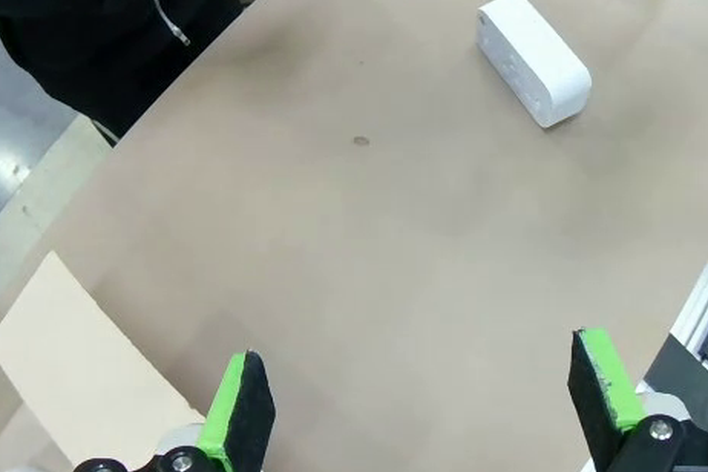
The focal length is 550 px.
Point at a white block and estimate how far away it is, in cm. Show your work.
Location: (534, 55)
Edges: (489, 2), (575, 114)
Apparent span = √((575 - 489)² + (114 - 2)²) = 141 px
Actual span ≈ 14.1 cm
Depth = focal length × actual span / apparent span = 550 × 14.1 / 141 = 55.0 cm
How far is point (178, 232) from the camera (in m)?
0.550
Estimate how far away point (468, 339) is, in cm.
48.1
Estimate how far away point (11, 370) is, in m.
0.398
